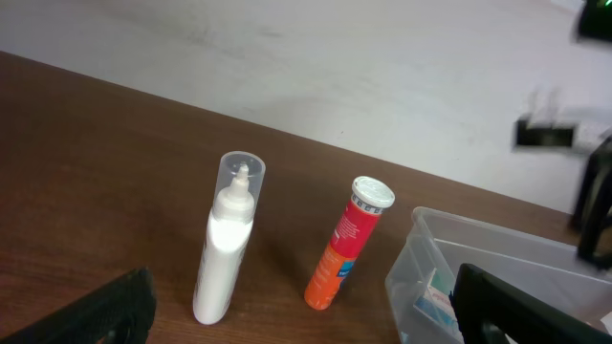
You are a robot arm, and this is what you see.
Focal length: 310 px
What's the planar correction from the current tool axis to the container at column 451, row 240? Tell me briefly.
Move 6.1 in to the right and 5.4 in down.

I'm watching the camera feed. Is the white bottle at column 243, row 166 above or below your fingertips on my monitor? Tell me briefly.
The white bottle at column 243, row 166 appears above the fingertips in the image.

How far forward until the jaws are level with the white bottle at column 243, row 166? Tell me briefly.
It's 4.4 in.

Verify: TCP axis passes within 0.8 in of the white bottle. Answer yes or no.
no

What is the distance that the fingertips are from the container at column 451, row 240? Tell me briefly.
It measures 11.1 in.

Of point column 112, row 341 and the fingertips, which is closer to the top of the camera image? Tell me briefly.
The fingertips are closer to the top edge than point column 112, row 341.

